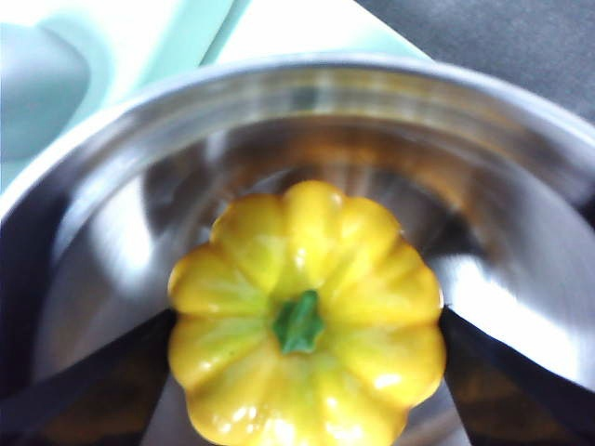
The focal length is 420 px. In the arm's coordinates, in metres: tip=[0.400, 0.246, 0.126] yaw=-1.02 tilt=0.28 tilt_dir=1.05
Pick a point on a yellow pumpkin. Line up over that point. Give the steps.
Yellow pumpkin: pixel (307, 308)
Spot straight below the gripper: (308, 322)
Error right in the image ≈ 0.002 m
Error up in the image ≈ 0.011 m
Image right, in the arm's axes = (cos(yaw), sin(yaw)) = (cos(-1.02), sin(-1.02)) = (0.523, -0.852)
Image up, in the arm's axes = (-sin(yaw), cos(yaw)) = (0.852, 0.523)
Move = error right * image right + error up * image up = 0.002 * (0.523, -0.852) + 0.011 * (0.852, 0.523) = (0.010, 0.004) m
Goal = tip + move = (0.400, 0.246) + (0.010, 0.004) = (0.410, 0.250) m
Length of the move = sqrt(0.010^2 + 0.004^2) = 0.011 m
Already lined up (within 0.02 m)? 0.011 < 0.02, so yes
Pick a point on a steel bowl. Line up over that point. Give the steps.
Steel bowl: pixel (307, 88)
Spot straight below the gripper: (308, 322)
Error right in the image ≈ -0.002 m
Error up in the image ≈ 0.067 m
Image right, in the arm's axes = (cos(yaw), sin(yaw)) = (cos(-1.02), sin(-1.02)) = (0.523, -0.852)
Image up, in the arm's axes = (-sin(yaw), cos(yaw)) = (0.852, 0.523)
Move = error right * image right + error up * image up = -0.002 * (0.523, -0.852) + 0.067 * (0.852, 0.523) = (0.056, 0.037) m
Goal = tip + move = (0.400, 0.246) + (0.056, 0.037) = (0.456, 0.283) m
Length of the move = sqrt(0.056^2 + 0.037^2) = 0.067 m
Already lined up (within 0.02 m)? 0.067 >= 0.02, so no
